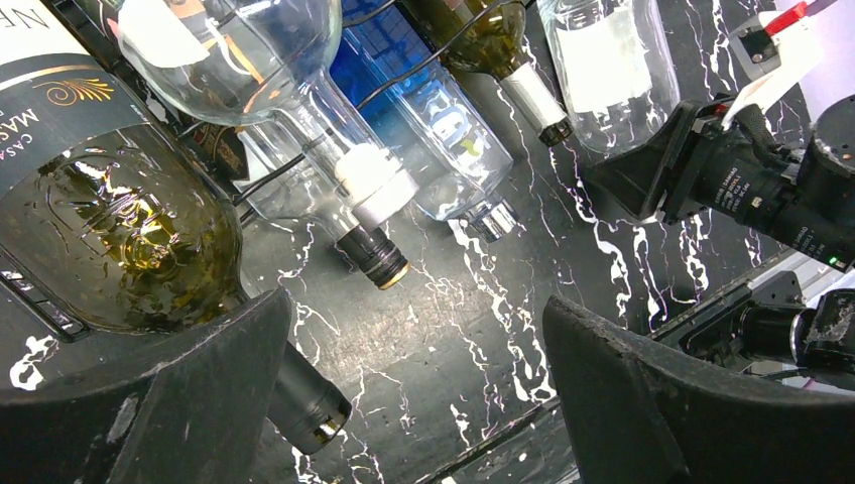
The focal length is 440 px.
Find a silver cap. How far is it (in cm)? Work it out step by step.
Location: (494, 224)
Edges: (478, 232), (514, 210)
Size in pixels = sqrt((514 - 478)^2 + (232 - 210)^2) = 42 px
True size: about 3.2 cm
Depth = focal length * true size / size in pixels = 440 * 3.2 / 42 = 33.5 cm
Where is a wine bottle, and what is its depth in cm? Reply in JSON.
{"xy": [120, 232], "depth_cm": 15.3}
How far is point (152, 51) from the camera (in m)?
0.16
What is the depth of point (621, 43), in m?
0.38
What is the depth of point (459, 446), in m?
0.38
